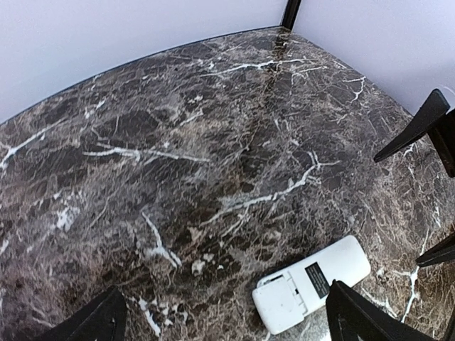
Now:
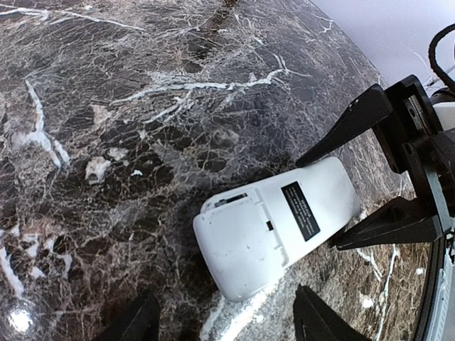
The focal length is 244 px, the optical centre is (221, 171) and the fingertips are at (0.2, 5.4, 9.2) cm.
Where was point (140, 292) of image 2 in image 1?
[224, 329]
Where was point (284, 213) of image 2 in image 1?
[305, 283]
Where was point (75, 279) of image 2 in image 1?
[189, 324]
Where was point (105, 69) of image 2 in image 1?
[191, 200]
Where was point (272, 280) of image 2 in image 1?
[296, 322]
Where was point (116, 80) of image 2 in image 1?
[200, 208]
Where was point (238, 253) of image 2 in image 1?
[276, 308]
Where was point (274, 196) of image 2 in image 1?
[299, 274]
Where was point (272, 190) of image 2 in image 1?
[299, 270]
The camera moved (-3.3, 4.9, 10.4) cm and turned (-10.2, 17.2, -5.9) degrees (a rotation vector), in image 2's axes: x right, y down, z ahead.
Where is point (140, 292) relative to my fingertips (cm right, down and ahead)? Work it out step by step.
Match in image 1: (224, 329)
Lens distortion: too large to triangulate
Depth by eye ≈ 10.5 cm
Right of the camera ≈ -4.0 cm
Down from the camera ≈ 5.9 cm
Offset = (right, down, depth) - fingertips = (-4.0, 5.9, 10.5) - (0.2, 5.4, 9.2) = (-4.2, 0.5, 1.3) cm
If I closed now, would that point be between the fingertips? maybe
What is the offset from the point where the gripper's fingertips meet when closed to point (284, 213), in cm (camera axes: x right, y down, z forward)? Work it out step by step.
Match in image 1: (305, 283)
Lens distortion: too large to triangulate
Depth by eye ≈ 13.9 cm
Right of the camera ≈ 3.7 cm
Down from the camera ≈ 2.5 cm
Offset = (right, down, depth) - fingertips = (3.7, 2.5, 13.9) - (0.2, 5.4, 9.2) = (3.5, -2.9, 4.7) cm
If I closed now, would that point be between the fingertips? no
